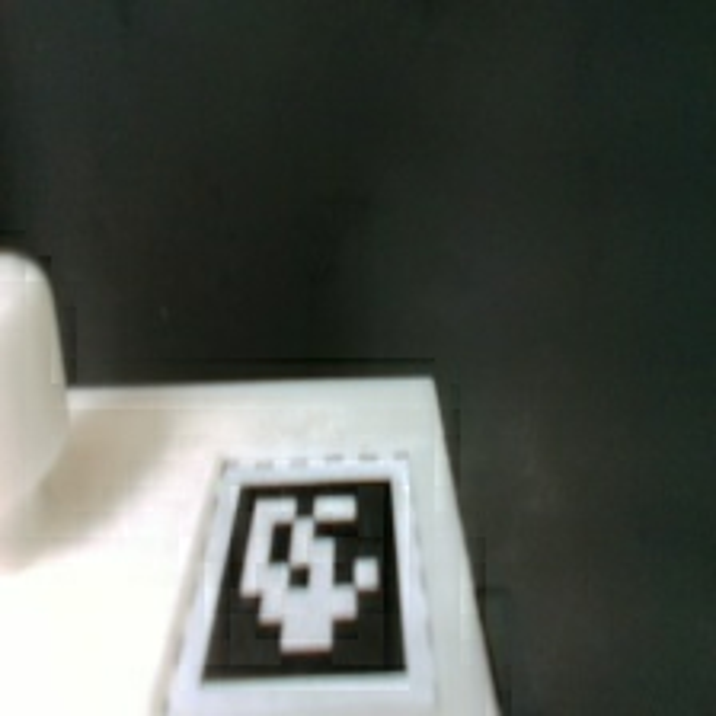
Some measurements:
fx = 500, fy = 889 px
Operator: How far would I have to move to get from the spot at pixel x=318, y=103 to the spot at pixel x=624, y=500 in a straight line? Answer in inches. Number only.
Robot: 4.1
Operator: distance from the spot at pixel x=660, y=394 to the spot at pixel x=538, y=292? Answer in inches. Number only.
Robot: 1.5
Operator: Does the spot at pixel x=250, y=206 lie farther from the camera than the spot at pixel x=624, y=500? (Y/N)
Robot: N
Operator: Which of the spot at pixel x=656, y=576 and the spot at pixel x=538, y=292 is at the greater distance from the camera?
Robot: spot at pixel x=656, y=576
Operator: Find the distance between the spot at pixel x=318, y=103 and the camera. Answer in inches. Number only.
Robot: 4.6
